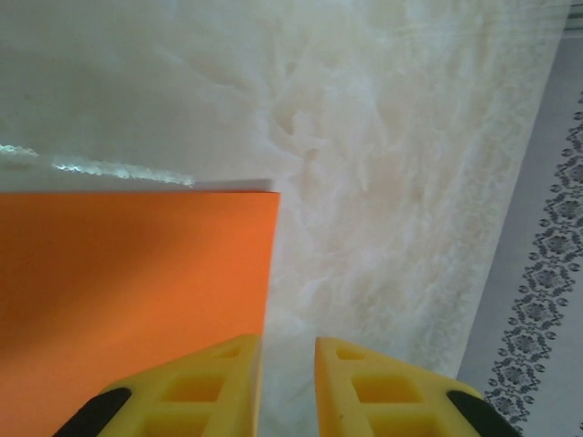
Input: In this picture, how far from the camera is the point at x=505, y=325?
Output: 63.3cm or so.
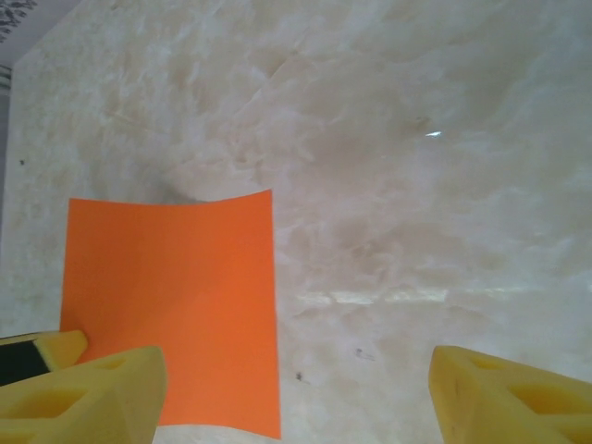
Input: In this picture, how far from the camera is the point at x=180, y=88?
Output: 37.7cm or so.
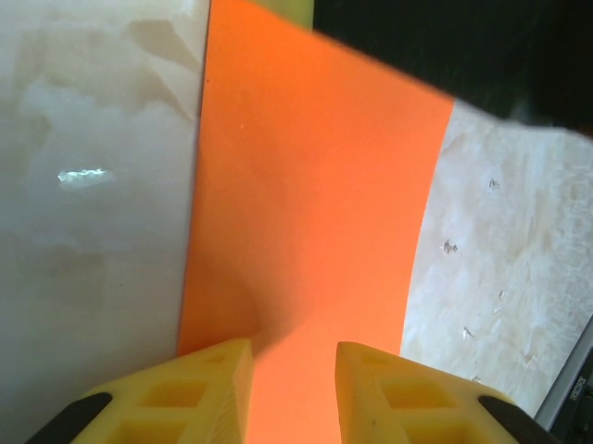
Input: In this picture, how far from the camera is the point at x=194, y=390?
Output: 7.2cm or so.
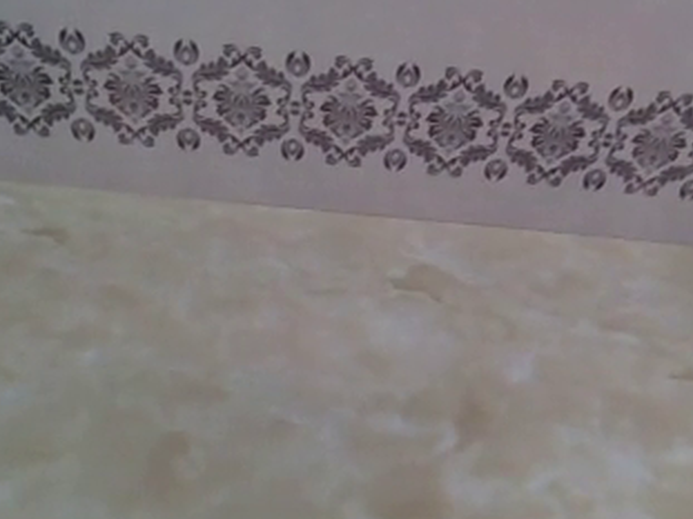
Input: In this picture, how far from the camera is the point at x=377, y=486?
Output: 39.1cm or so.
